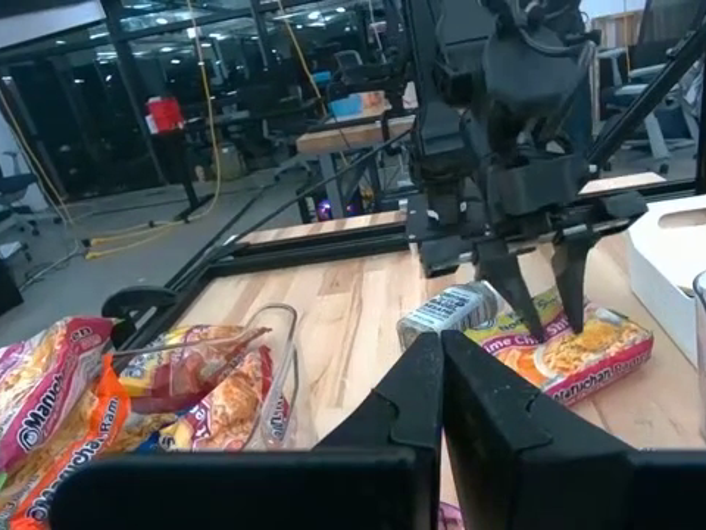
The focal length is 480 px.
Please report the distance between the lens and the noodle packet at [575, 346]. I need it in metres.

From the viewpoint of this photo, the noodle packet at [575, 346] is 0.35 m away.

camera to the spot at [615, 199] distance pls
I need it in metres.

The camera depth at the spot at [615, 199] is 0.36 m.

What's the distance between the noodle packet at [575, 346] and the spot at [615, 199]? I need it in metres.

Measured in 3D, the distance from the noodle packet at [575, 346] to the spot at [615, 199] is 0.12 m.

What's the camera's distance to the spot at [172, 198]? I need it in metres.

The range from the camera to the spot at [172, 198] is 4.68 m.

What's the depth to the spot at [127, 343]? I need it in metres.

The distance from the camera to the spot at [127, 343] is 0.57 m.

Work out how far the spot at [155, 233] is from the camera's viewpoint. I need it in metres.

Judging by eye, the spot at [155, 233] is 4.05 m from the camera.

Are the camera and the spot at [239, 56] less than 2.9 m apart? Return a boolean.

false

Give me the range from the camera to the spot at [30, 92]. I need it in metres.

The camera is separated from the spot at [30, 92] by 4.48 m.

